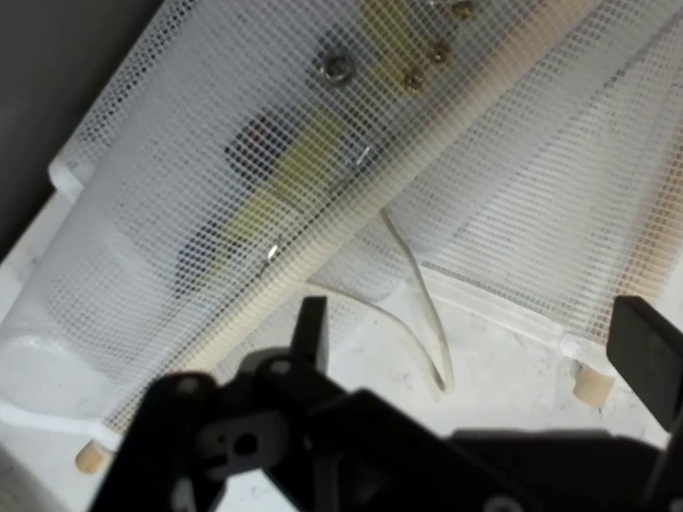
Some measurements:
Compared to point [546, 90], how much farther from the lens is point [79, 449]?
0.054 m.
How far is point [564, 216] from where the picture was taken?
0.195 m.
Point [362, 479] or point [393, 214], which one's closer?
Point [362, 479].
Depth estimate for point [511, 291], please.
0.203 m.
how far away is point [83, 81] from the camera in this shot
0.210 m.
